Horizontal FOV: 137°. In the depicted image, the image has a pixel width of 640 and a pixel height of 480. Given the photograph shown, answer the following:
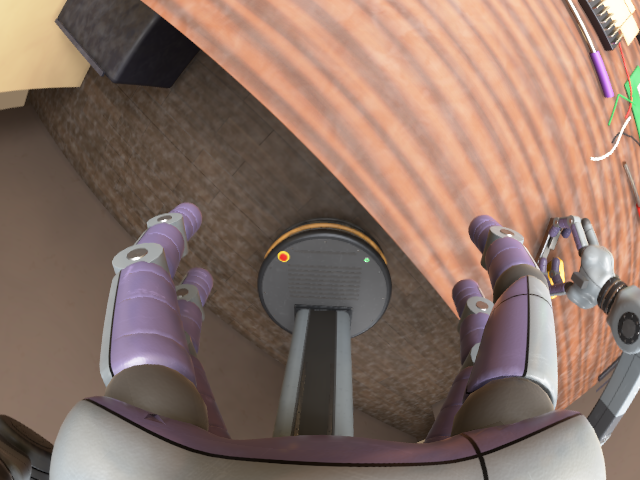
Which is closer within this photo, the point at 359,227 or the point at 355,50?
the point at 355,50

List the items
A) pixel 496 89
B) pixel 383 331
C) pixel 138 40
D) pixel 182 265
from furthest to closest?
pixel 383 331 → pixel 182 265 → pixel 138 40 → pixel 496 89

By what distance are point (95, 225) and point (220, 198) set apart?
83.3 cm

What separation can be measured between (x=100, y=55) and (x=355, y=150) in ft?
3.486

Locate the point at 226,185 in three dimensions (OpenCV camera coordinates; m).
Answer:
(-0.452, -0.263, 1.223)

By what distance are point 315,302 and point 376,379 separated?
1.046 m

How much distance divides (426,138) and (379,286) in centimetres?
81.1

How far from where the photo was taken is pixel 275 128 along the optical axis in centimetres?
110.3

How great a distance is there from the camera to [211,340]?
140.7 cm

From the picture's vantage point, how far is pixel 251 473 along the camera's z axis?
0.86 inches

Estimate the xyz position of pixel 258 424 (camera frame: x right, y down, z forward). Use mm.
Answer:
(-343, 1029, 1222)

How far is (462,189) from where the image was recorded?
1.317ft

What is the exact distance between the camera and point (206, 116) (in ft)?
3.563

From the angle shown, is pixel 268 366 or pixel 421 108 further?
pixel 268 366

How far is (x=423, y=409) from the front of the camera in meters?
1.934

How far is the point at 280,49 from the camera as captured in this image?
33.0cm

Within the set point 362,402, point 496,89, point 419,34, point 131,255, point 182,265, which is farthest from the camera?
point 362,402

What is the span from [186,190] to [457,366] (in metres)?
2.140

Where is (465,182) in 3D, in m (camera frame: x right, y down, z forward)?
(0.243, -0.096, 0.396)

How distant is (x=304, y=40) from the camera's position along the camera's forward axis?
1.058 feet

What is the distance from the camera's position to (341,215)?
1.254 meters

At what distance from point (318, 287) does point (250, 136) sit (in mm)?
735

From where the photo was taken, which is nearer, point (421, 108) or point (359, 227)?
point (421, 108)
